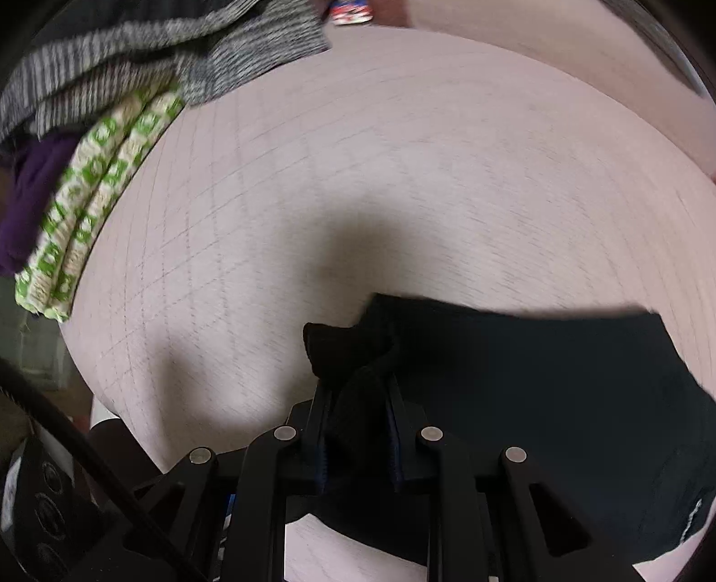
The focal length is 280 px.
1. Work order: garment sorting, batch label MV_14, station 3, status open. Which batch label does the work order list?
MV_14
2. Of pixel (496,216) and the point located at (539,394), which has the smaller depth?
the point located at (539,394)
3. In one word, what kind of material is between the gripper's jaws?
Fabric
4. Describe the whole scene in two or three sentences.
A black gripper reaches over a pale pinkish quilted surface and pinches a piece of dark fabric. More folded textiles lie at the upper left, including a grey striped one, a white one with a green pattern and a purple one. The view is rounded, as if through a wide-angle lens.
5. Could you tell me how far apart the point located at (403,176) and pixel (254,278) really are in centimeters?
14.7 centimeters
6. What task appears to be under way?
Folding or handling laundry
